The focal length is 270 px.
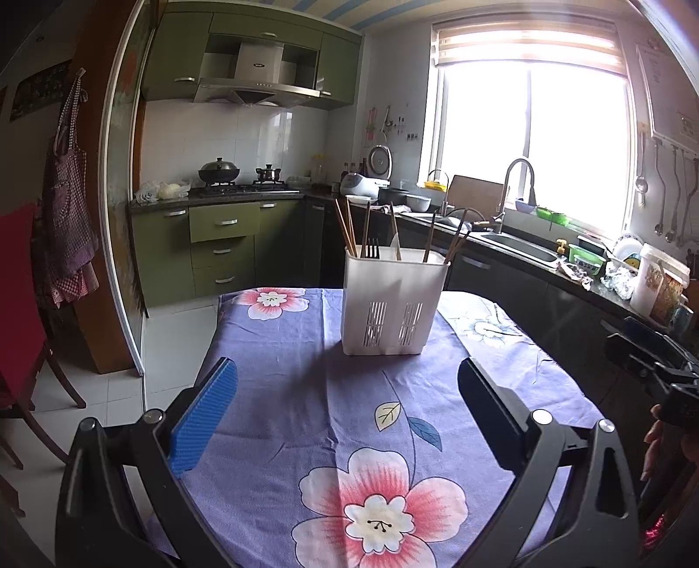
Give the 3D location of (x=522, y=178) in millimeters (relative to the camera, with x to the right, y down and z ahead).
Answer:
(1021, -629, 1230)

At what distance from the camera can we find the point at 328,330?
1.514 feet

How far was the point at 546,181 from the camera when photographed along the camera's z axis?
113.1cm

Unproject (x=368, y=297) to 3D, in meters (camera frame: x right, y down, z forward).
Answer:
(0.029, 0.015, 0.360)

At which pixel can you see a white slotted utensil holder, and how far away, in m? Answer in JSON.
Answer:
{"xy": [393, 302], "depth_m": 0.366}

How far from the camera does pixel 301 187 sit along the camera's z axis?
2.248 metres

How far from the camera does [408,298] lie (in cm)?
36.6

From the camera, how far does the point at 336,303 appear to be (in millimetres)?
556

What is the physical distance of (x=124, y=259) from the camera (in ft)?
3.699

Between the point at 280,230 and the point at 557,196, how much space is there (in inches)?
72.38

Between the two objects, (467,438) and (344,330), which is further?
(344,330)

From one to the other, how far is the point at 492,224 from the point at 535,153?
584 millimetres

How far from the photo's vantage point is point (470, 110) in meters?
1.403

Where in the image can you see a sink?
(520, 247)

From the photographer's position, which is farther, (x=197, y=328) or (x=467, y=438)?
(x=197, y=328)

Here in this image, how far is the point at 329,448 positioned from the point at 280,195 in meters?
1.787

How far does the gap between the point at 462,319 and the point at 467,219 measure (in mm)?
1058

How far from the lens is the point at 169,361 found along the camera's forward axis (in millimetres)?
1220

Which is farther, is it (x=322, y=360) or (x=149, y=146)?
(x=149, y=146)

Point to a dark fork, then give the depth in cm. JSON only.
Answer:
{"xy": [371, 249], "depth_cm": 39.0}

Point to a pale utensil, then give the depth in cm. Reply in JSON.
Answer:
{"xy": [394, 245], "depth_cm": 39.4}

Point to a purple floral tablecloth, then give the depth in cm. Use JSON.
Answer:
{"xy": [306, 372], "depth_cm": 35.8}

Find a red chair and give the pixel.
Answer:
[20,315]
